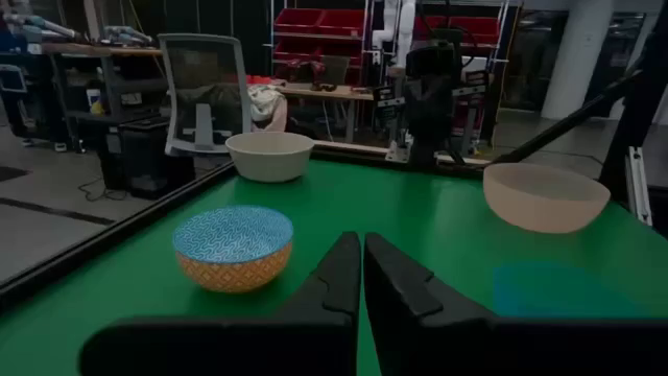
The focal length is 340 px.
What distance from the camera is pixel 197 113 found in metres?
2.23

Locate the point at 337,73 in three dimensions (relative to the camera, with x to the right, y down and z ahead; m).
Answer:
(0.011, -1.182, 3.395)

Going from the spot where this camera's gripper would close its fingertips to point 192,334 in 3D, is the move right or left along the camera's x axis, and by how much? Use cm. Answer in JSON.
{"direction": "left", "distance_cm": 2.5}

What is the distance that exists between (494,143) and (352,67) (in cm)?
176.3

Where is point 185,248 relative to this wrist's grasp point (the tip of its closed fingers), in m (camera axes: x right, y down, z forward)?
(-0.159, 0.037, 0.222)

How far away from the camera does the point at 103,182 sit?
2.94 m

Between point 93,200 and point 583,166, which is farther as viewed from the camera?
point 583,166

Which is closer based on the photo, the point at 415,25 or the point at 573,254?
the point at 573,254

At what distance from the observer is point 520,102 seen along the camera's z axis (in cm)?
488.1

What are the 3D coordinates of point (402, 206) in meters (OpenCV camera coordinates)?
(0.116, 0.027, 0.598)

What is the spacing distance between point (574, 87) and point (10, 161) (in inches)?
261.66

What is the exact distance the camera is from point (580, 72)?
177.45 inches

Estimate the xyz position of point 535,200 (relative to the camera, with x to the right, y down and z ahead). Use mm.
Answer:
(292, 13, 491)

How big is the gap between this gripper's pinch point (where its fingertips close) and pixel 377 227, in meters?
0.42

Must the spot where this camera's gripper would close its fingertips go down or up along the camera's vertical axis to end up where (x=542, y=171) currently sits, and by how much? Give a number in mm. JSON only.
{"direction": "up", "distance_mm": 54}

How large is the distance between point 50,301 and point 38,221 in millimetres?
2572

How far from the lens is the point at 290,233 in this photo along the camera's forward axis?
14.67 inches

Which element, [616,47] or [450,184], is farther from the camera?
[616,47]

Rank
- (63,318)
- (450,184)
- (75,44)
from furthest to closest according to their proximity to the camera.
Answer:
(75,44) → (450,184) → (63,318)

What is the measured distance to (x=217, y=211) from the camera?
0.41 metres

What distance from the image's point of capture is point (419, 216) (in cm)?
56.1

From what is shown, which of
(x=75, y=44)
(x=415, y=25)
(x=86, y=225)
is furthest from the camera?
(x=75, y=44)

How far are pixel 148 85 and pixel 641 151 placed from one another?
13.416ft

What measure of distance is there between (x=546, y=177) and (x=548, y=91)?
504.2 cm

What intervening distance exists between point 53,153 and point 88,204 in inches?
62.46

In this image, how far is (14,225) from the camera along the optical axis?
2187mm

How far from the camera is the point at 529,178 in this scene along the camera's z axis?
1.996 feet
